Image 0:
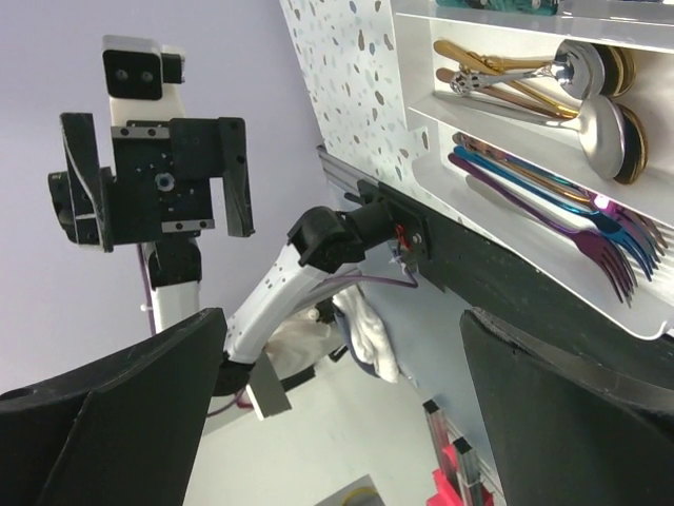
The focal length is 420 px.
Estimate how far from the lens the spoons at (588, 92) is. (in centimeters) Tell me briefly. The spoons at (588, 92) sits about 21.7 cm away.
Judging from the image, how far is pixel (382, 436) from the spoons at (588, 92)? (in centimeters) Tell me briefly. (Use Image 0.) 281.1 cm
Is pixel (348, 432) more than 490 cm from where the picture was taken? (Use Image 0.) No.
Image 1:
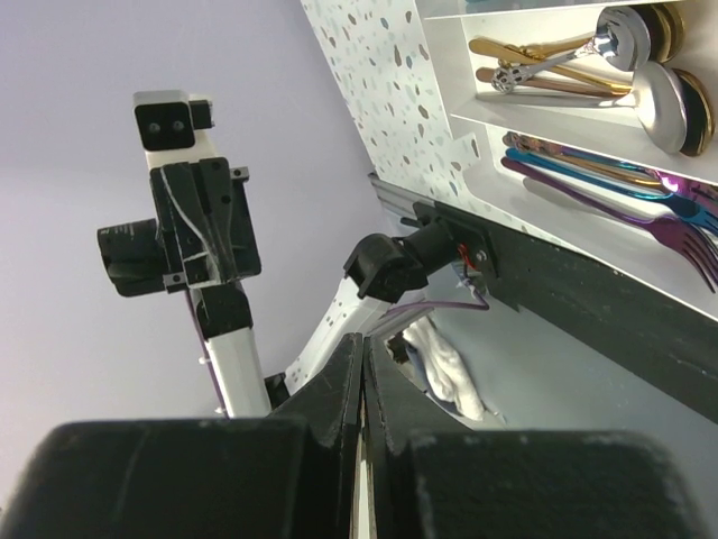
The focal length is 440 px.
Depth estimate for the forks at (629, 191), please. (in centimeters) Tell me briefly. Depth: 27.8 cm.
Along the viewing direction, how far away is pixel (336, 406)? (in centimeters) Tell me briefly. That's 8.2 cm.
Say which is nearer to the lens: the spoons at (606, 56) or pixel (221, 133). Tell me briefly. The spoons at (606, 56) is nearer the lens.
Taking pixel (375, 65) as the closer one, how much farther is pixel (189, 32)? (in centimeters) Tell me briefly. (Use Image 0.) By about 18.6 cm.
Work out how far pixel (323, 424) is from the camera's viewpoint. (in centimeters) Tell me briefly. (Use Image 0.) Looks like 282.0 cm.
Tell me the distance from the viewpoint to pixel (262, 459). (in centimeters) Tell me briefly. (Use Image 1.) Close to 3.2 cm.
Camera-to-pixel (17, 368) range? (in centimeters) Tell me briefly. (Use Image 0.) About 78.2 cm.
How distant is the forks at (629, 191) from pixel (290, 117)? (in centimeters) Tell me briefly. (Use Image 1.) I get 60.2 cm.
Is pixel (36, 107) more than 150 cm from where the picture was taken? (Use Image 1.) No.
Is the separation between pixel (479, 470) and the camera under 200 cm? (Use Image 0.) Yes.
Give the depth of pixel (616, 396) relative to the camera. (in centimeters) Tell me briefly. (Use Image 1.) Its depth is about 44.7 cm.
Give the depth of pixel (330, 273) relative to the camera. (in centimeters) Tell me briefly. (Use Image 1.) The camera is 88.1 cm from pixel (330, 273).
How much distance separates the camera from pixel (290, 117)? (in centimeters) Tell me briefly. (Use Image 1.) About 75.2 cm from the camera.
